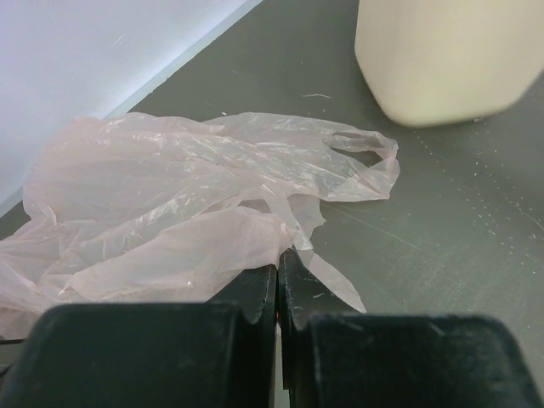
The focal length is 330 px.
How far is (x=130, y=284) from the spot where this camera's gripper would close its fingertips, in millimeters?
180

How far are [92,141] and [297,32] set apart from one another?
0.348 m

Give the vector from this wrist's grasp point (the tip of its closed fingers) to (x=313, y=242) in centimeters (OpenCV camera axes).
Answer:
(4.4, 2.7, 25.3)

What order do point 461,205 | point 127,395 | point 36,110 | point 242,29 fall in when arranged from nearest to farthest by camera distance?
point 127,395
point 461,205
point 36,110
point 242,29

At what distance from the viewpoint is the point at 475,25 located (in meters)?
0.286

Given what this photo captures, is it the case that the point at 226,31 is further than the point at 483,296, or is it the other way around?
the point at 226,31

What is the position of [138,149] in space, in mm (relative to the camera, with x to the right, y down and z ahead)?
(-154, -62, 371)

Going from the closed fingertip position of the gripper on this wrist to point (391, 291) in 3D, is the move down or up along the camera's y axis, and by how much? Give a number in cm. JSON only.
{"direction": "down", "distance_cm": 7.9}

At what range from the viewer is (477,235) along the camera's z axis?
38.9cm

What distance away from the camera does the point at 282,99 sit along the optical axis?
48.1cm

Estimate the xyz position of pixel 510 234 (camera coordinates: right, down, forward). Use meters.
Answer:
(0.274, 0.035, 0.385)

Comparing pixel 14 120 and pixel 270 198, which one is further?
pixel 14 120

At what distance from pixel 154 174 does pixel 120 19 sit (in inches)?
9.48

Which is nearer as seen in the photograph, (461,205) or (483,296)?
(483,296)

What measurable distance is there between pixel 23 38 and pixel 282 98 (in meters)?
0.319

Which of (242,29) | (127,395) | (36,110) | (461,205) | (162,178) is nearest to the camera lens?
(127,395)

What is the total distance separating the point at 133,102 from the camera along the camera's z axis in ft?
1.671

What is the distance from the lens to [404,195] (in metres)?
0.413

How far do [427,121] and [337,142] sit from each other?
11.1 centimetres

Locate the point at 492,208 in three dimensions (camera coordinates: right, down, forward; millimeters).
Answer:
(261, 5, 397)

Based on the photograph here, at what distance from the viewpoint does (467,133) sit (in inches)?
17.14

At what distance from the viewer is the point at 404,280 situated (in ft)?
1.242

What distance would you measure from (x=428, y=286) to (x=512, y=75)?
24.1 centimetres

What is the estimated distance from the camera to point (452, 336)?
32 millimetres

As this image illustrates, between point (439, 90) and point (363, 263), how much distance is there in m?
0.208

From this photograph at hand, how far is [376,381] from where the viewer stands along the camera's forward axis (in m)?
0.030

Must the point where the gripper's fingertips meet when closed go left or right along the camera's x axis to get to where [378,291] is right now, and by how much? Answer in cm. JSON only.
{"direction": "right", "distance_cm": 11.6}
